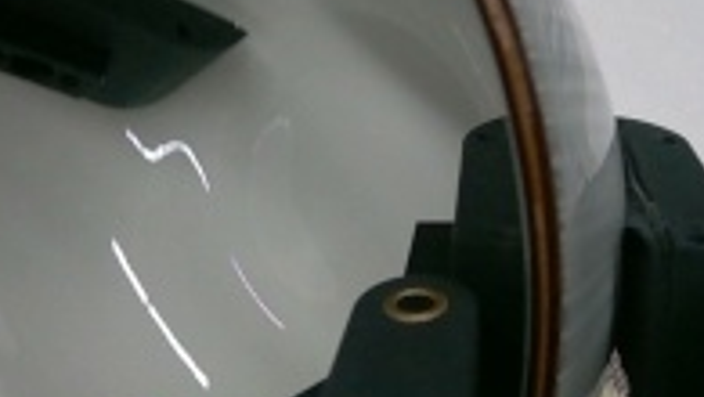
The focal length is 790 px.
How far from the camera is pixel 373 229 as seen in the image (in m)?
0.164

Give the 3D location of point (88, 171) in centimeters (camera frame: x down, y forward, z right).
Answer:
(-0.6, 17.7, -5.4)

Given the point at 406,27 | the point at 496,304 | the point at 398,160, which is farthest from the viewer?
the point at 398,160

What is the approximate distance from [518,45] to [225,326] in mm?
124

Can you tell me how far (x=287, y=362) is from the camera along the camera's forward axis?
171 millimetres

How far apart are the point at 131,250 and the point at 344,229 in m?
0.046

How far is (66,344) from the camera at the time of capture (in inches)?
6.94

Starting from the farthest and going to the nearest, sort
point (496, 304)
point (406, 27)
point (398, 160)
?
point (398, 160)
point (406, 27)
point (496, 304)

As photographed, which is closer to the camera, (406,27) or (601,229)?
(601,229)

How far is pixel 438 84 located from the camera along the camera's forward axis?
14.2 centimetres

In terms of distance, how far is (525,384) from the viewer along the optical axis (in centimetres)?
7.0

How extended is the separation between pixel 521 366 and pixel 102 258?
0.126m

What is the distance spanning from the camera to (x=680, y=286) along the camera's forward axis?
0.228ft

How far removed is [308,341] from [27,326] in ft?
0.183

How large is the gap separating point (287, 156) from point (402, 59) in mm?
39

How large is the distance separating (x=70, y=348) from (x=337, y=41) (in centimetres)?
8.3

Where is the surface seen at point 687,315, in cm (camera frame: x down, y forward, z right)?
(1.1, 7.0, 3.1)

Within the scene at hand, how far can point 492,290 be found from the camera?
7.5cm

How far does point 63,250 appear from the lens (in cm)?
17.8

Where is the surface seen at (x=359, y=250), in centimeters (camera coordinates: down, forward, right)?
(1.1, 16.6, 0.2)

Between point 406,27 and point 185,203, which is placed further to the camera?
point 185,203

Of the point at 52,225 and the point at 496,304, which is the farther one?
the point at 52,225

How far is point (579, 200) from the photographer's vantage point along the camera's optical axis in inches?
2.81
